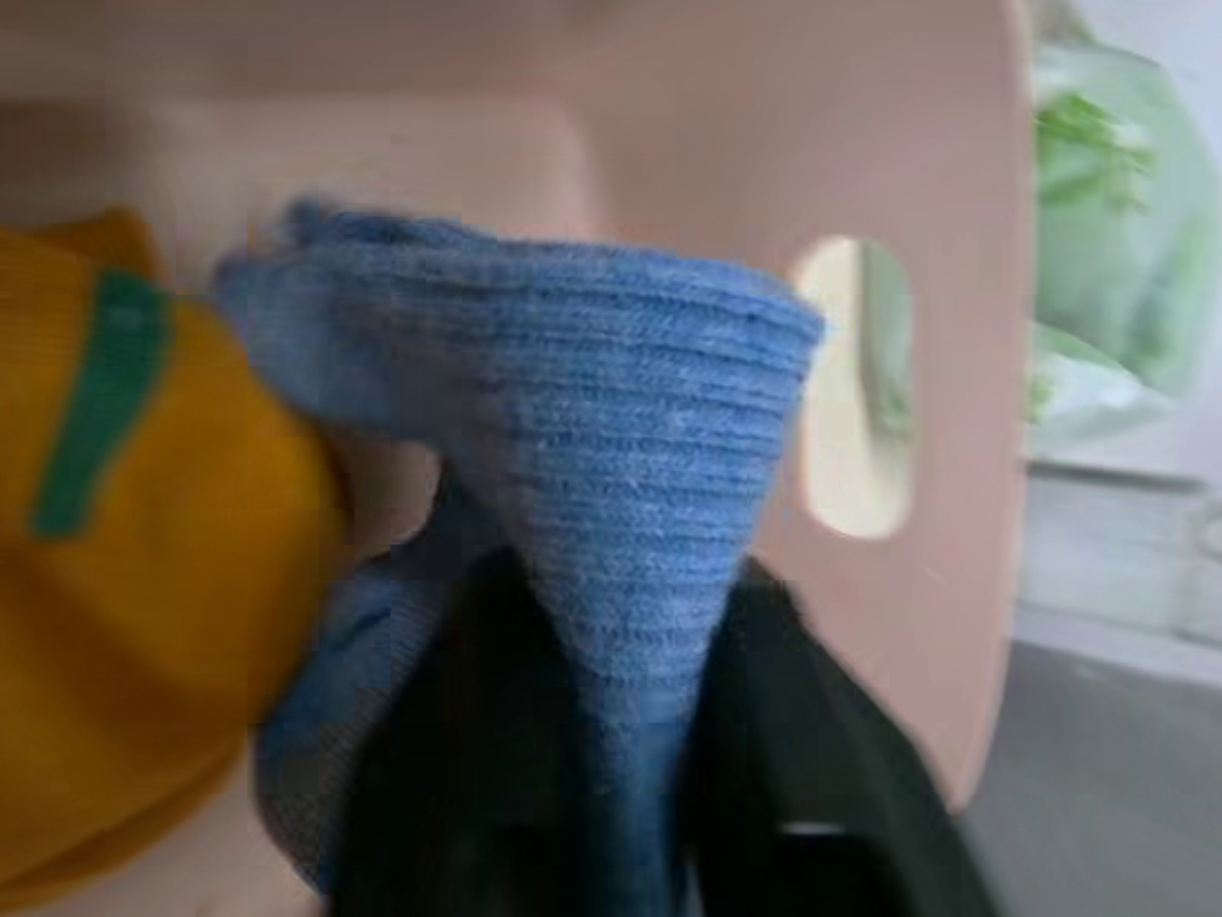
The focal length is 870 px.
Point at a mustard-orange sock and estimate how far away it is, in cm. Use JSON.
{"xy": [23, 607], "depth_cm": 10.5}
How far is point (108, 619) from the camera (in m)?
0.111
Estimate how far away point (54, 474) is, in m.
0.104
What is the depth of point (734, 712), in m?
0.061
